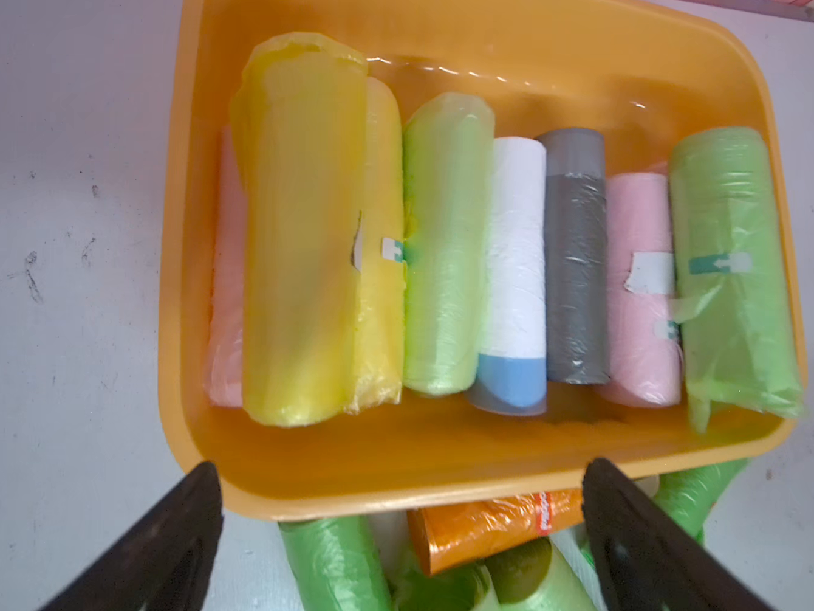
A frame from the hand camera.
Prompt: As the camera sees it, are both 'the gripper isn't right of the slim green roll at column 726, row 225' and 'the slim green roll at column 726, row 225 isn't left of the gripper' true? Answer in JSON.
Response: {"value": "yes"}

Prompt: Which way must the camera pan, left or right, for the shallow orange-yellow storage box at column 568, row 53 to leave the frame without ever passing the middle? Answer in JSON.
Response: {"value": "left"}

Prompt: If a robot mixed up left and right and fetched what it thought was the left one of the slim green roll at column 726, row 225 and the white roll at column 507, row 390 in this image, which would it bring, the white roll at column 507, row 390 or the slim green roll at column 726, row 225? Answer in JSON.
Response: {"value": "the slim green roll"}

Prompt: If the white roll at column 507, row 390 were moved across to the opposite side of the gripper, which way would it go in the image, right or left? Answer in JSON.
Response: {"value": "left"}

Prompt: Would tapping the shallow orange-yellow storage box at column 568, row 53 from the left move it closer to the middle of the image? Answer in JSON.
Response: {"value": "no"}

